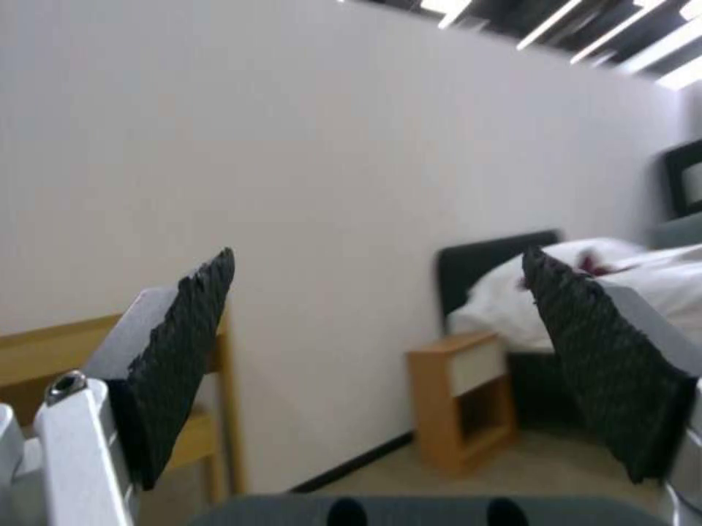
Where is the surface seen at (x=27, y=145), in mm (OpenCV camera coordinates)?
(-1237, -332, 1352)

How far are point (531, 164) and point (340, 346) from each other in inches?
77.39

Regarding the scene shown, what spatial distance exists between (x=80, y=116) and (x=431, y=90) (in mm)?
1929

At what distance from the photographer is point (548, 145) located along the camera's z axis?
2.95 metres

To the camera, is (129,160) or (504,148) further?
(504,148)

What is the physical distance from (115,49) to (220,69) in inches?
16.86

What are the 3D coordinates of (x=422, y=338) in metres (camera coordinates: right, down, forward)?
(0.420, 0.345, 2.146)

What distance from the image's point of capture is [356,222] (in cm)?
201.4

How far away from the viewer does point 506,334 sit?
1761 millimetres

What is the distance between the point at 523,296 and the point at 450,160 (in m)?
0.93

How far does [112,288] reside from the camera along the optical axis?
56.48 inches

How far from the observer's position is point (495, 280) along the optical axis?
195.8 cm

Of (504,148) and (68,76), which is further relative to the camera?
(504,148)

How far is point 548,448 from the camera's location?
1.62 meters

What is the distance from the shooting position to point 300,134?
1.91 m

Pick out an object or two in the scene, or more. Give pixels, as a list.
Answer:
- wooden nightstand (468, 395)

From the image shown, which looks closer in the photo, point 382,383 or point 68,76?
point 68,76

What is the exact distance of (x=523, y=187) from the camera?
2.73 metres
